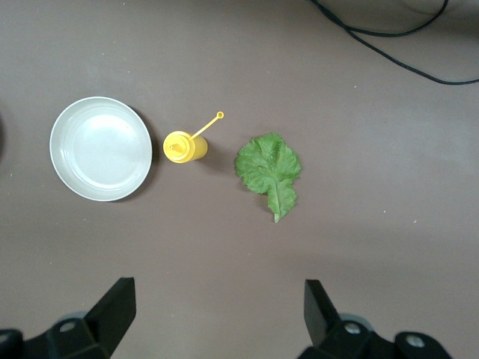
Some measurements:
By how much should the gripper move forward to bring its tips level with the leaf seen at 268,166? 39.0 centimeters
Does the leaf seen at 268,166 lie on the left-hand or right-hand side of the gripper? right
